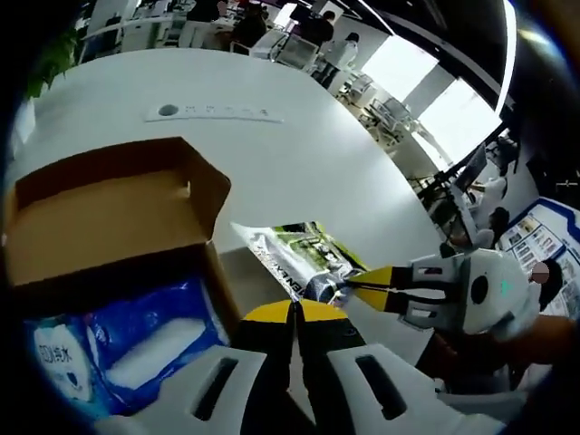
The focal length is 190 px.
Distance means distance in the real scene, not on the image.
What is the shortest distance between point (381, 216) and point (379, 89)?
4.868m

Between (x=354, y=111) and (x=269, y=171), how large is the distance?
410.6 centimetres

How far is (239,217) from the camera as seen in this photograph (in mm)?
224

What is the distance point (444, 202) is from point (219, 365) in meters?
2.187

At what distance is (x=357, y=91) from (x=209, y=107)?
4498mm

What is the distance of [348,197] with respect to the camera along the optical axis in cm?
35.2

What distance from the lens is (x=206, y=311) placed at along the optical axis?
0.110 meters

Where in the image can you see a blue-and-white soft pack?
(126, 340)

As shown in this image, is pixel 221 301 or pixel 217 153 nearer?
pixel 221 301

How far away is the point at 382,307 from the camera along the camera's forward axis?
0.512 ft

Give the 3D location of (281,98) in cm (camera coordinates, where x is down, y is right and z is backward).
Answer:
(-33.6, -4.2, -47.1)

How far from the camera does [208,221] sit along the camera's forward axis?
112 mm

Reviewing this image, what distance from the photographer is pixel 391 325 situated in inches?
9.40

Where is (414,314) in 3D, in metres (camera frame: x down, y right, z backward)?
(0.094, 0.113, -0.140)

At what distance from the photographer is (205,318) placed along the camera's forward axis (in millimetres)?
108

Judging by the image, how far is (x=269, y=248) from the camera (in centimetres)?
18.3

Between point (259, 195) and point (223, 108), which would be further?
point (223, 108)

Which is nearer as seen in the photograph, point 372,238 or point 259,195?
point 259,195
